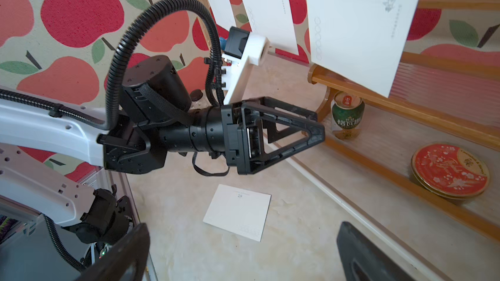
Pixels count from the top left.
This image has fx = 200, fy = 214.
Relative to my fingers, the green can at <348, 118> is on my right.
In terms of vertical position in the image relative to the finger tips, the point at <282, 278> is further down.
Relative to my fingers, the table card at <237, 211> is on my left.
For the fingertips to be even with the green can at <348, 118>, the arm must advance 12.4 inches.
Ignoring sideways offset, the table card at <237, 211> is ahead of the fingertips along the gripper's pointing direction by 10.2 inches.
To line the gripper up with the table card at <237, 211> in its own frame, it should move 0.4 inches to the left and 11.3 inches down.
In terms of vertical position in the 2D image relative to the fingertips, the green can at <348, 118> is further up.
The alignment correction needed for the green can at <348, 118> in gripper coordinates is 8.8 inches to the right and 3.6 inches down.
